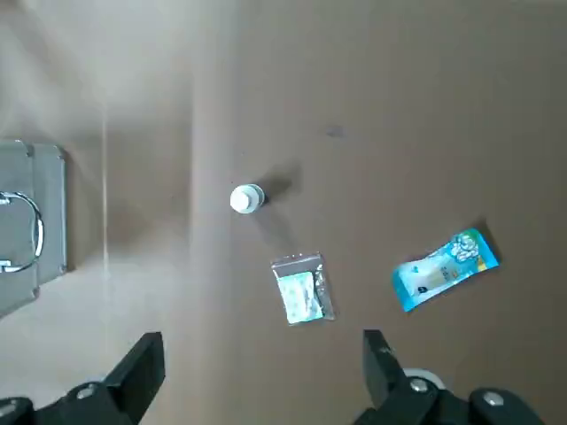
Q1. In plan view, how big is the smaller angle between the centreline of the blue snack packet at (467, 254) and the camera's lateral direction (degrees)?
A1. 33

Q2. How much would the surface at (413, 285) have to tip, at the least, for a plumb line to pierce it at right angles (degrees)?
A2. 9

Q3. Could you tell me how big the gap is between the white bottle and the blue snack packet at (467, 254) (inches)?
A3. 10.1

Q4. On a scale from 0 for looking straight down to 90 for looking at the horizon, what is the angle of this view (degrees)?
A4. 9

